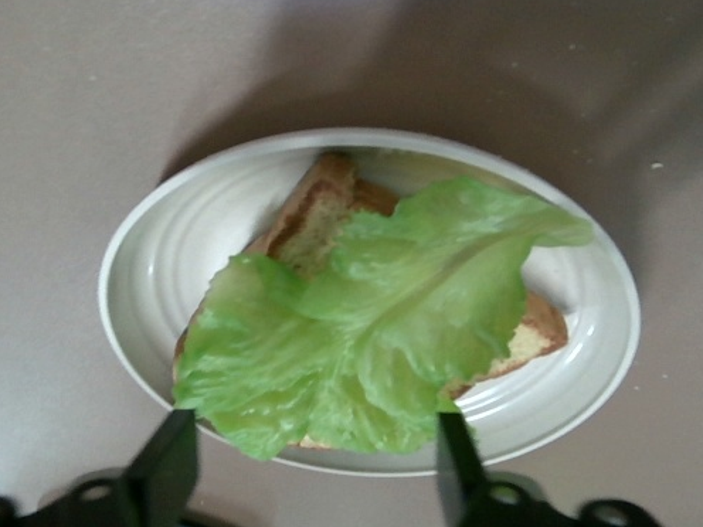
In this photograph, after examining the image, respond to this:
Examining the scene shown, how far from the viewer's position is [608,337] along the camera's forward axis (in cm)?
20.1

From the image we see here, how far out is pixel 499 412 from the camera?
0.251 metres

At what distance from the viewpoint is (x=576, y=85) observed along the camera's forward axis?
155 mm

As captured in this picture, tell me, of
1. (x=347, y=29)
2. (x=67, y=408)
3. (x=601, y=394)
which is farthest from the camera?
(x=67, y=408)

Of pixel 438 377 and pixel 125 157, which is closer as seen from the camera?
pixel 438 377

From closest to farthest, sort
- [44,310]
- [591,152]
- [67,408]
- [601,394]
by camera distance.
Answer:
[591,152] → [601,394] → [44,310] → [67,408]

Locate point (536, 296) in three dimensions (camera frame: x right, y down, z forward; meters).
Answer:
(0.067, 0.012, 0.198)

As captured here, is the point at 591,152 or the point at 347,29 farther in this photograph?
the point at 591,152

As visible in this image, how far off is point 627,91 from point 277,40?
0.102 meters

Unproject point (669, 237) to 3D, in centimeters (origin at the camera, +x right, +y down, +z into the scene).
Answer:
(11.2, -0.9, 19.1)

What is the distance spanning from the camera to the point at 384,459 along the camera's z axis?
27.1 centimetres

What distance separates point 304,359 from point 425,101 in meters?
0.084

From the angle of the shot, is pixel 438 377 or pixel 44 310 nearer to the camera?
pixel 438 377

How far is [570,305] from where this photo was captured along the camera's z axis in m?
0.202

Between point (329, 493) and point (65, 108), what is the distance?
285 millimetres

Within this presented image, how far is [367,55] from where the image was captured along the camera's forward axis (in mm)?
154

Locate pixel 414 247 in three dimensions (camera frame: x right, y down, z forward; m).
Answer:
(0.017, -0.005, 0.151)

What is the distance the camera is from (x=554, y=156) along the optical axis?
0.172 meters

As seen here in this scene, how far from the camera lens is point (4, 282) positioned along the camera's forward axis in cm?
24.0

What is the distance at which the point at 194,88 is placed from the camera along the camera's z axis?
0.167 metres

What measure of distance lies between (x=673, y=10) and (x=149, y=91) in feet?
0.495

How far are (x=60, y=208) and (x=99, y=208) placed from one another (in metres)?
0.016

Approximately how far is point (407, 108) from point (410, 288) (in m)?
0.055
